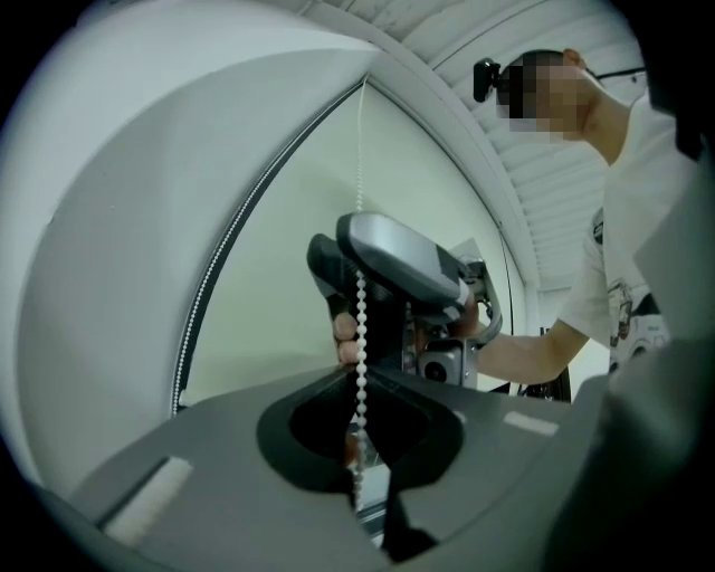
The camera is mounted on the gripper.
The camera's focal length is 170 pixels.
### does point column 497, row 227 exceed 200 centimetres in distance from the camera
no

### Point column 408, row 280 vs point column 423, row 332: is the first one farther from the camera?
no

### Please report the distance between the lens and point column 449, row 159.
95.2 centimetres

